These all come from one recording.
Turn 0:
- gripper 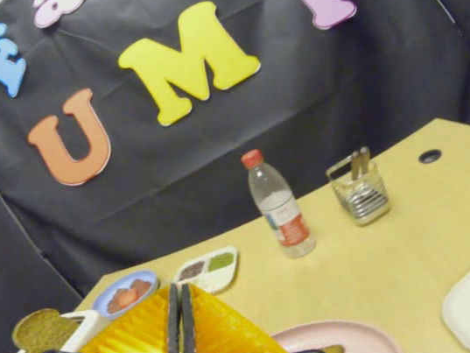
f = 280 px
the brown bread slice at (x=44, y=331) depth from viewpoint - 225 millimeters
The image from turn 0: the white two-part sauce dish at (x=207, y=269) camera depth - 593 millimeters
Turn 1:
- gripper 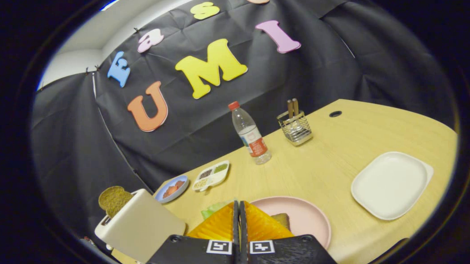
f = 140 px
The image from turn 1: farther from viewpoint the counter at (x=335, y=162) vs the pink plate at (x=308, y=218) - the counter
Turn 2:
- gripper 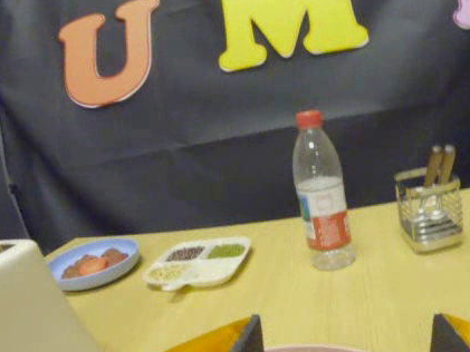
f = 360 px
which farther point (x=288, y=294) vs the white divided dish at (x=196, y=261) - the white divided dish at (x=196, y=261)
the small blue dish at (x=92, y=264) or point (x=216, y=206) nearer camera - the small blue dish at (x=92, y=264)
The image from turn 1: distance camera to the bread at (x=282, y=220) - 178 millimeters
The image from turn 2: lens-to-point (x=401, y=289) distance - 349 millimeters
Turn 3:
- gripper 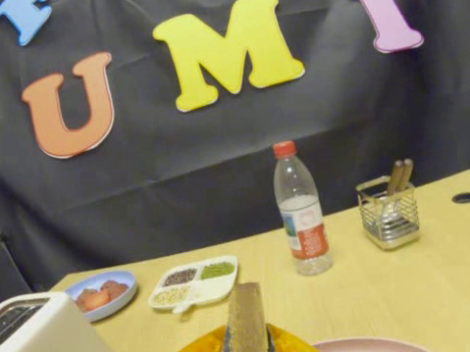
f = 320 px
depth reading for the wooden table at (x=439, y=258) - 365 millimeters
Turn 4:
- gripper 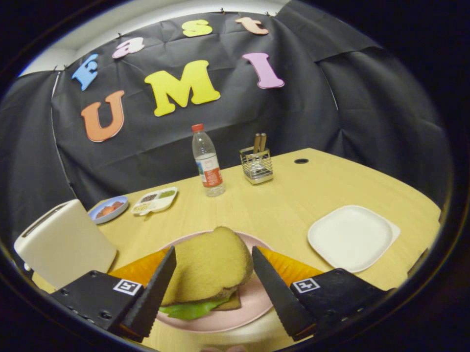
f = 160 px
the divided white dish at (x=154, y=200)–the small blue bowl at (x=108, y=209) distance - 214 millimeters
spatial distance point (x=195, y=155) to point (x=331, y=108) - 875 millimeters
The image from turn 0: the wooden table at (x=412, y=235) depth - 371 millimeters
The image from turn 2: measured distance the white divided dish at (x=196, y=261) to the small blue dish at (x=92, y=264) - 221 millimeters
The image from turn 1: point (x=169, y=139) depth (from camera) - 820 millimeters
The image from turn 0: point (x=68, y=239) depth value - 879 millimeters
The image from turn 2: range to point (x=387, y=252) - 449 millimeters
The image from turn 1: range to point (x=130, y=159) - 820 millimeters
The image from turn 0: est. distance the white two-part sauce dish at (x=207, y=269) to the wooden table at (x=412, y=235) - 426 millimeters
